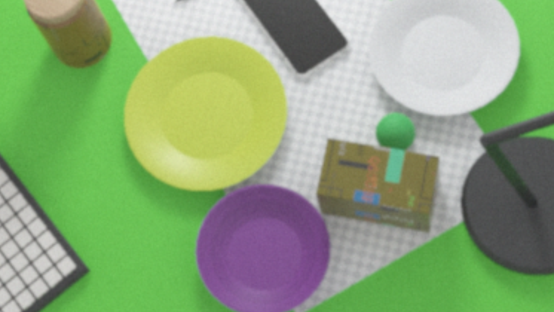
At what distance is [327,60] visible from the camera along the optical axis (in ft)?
4.849

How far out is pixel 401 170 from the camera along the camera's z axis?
1.360m

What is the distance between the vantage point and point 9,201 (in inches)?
57.31

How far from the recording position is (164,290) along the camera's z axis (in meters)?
1.422

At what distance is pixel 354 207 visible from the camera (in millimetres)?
1378

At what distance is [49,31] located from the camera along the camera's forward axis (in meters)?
1.414

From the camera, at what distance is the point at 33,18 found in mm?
1408

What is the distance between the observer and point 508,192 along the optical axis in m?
1.397

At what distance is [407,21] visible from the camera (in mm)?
1482
